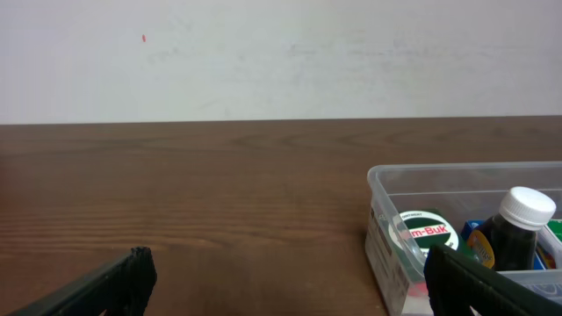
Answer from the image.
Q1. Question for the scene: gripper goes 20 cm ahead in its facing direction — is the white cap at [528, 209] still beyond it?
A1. No.

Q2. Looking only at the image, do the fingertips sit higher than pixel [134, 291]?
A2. Yes.

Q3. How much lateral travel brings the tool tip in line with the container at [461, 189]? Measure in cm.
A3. 18.7 right

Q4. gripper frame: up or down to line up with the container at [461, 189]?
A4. down

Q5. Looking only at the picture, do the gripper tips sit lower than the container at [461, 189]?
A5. Yes.

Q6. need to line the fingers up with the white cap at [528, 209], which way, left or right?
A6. right

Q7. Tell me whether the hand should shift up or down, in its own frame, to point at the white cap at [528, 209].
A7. down

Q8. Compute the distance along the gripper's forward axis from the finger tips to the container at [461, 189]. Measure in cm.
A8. 18.3

